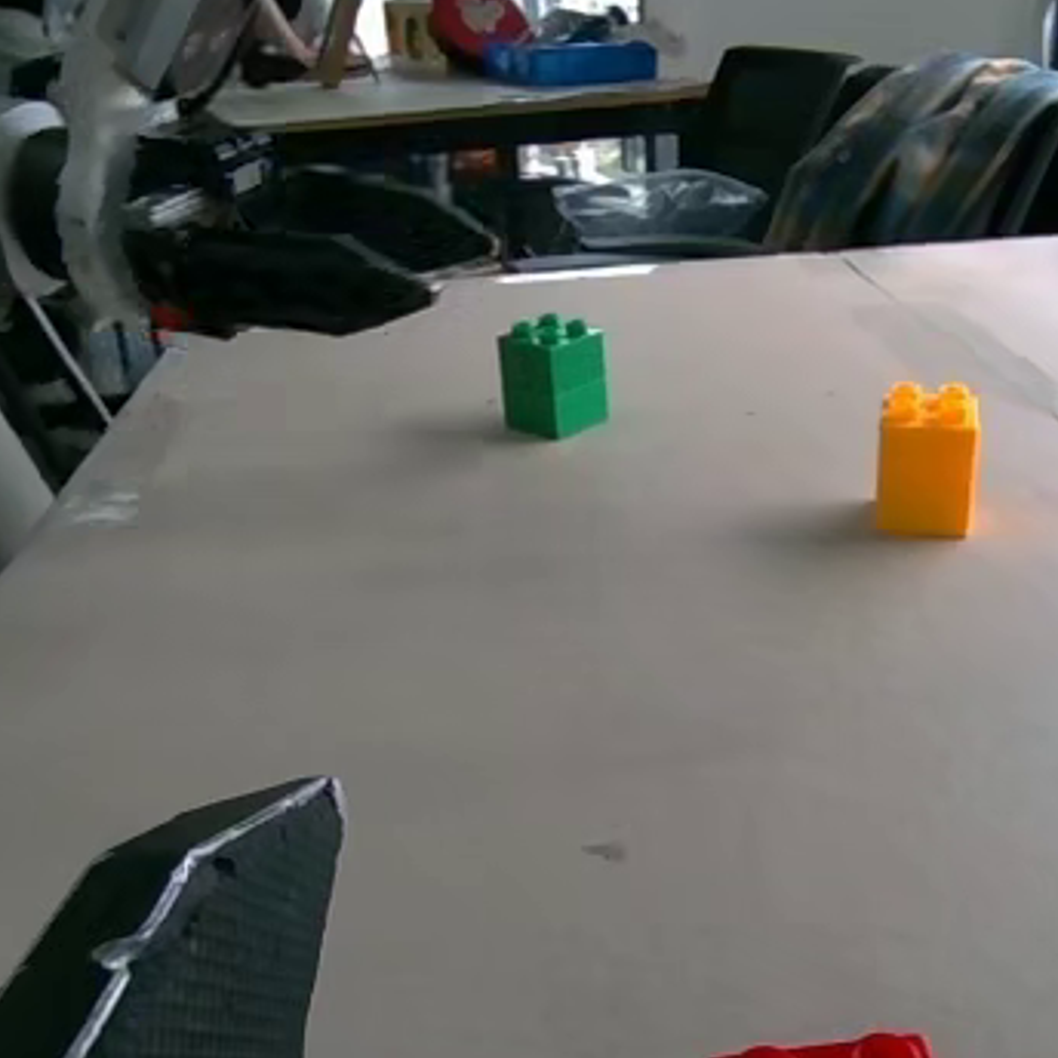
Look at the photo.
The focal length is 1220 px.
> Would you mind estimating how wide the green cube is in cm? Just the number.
4.1
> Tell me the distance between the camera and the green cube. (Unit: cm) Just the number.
46.5
